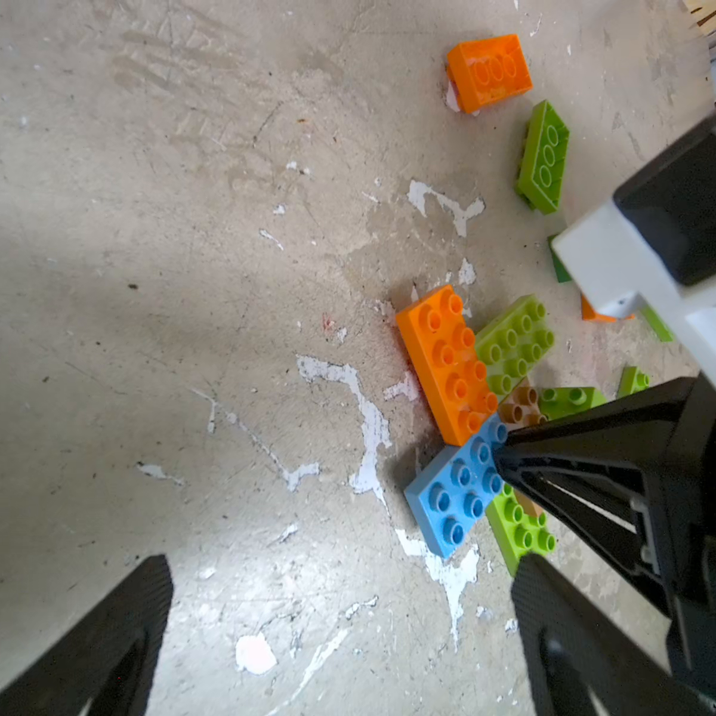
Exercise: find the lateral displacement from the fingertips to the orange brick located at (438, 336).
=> right: 41mm
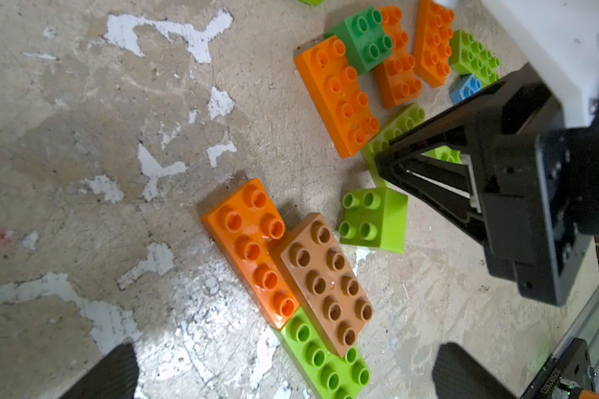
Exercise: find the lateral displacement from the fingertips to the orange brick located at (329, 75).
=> right: 23mm
